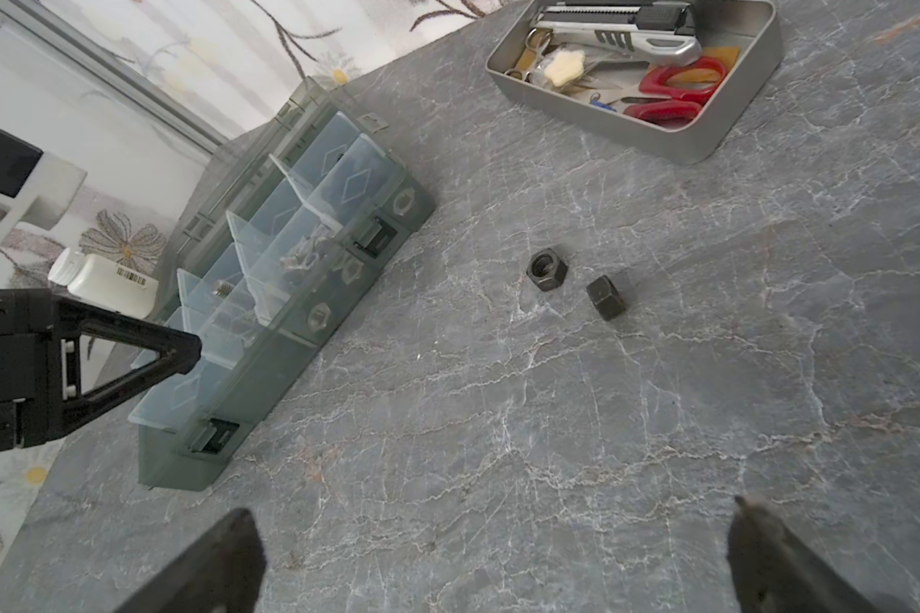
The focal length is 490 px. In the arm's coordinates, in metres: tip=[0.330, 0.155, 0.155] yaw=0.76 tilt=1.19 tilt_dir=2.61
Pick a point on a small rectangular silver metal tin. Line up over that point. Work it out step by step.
Small rectangular silver metal tin: at (740, 99)
Spot straight below the gripper: (699, 589)
Gap right in the picture ≈ 0.080 m
Gap up in the picture ≈ 0.206 m
Picture right, in the arm's axes = (cos(yaw), sin(yaw)) = (cos(0.76), sin(0.76)) = (0.725, 0.689)
Picture up, in the arm's axes = (-sin(yaw), cos(yaw)) = (-0.689, 0.725)
Move = gap right × picture right + gap up × picture up = 0.080 × (0.725, 0.689) + 0.206 × (-0.689, 0.725) = (-0.084, 0.204) m
New position = tip + move = (0.330, 0.155) + (-0.084, 0.204) = (0.246, 0.359) m
Length of the move = √((-0.084)² + 0.204²) = 0.221 m
Lined up already (within 0.02 m)? 0.221 ≥ 0.02, so no
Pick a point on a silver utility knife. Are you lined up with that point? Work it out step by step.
Silver utility knife: at (615, 29)
Spot straight below the gripper: (699, 589)
Gap right in the picture ≈ 0.031 m (measured parallel to the ground, though from here the point appears left of the landing spot)
Gap up in the picture ≈ 0.299 m
Picture right, in the arm's axes = (cos(yaw), sin(yaw)) = (cos(0.76), sin(0.76)) = (0.725, 0.689)
Picture up, in the arm's axes = (-sin(yaw), cos(yaw)) = (-0.689, 0.725)
Move = gap right × picture right + gap up × picture up = 0.031 × (0.725, 0.689) + 0.299 × (-0.689, 0.725) = (-0.184, 0.238) m
New position = tip + move = (0.330, 0.155) + (-0.184, 0.238) = (0.146, 0.393) m
Length of the move = √((-0.184)² + 0.238²) = 0.301 m
Lined up (within 0.02 m)? 0.301 ≥ 0.02, so no
